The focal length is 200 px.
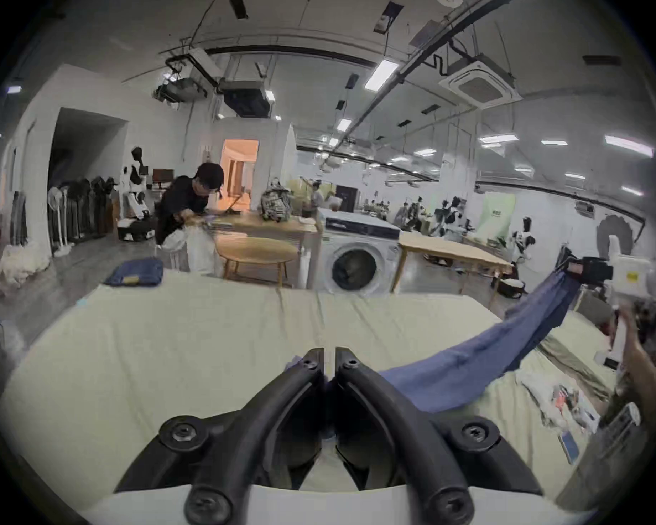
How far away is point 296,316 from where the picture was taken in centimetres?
70.1

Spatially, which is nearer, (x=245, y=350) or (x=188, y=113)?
(x=245, y=350)

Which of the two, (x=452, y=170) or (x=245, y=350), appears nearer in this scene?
(x=245, y=350)

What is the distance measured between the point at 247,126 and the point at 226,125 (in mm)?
700

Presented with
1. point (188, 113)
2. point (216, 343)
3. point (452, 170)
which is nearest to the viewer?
point (216, 343)

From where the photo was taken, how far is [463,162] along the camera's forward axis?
5.313 metres

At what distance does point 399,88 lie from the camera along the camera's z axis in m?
4.953

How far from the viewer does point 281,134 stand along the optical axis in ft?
17.276

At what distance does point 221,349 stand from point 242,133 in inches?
259.79

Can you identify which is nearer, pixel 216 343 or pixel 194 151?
pixel 216 343

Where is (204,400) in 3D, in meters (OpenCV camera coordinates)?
(-0.259, 0.292, 0.312)

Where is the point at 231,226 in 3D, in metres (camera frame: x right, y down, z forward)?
(-0.687, -0.253, 1.325)

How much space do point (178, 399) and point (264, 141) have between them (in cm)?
651.0

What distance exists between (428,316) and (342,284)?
2.619 feet

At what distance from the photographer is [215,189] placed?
124.0cm

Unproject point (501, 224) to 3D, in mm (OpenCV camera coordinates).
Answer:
(4163, -899, 3635)

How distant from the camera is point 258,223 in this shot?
1.377m

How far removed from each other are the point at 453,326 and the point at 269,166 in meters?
6.172

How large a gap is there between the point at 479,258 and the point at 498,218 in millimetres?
3548

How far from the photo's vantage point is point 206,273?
1291 millimetres

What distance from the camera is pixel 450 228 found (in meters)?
3.928

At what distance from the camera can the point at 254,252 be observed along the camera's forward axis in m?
1.616

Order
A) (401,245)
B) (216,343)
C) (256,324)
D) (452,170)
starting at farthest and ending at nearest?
(452,170) > (401,245) > (256,324) > (216,343)
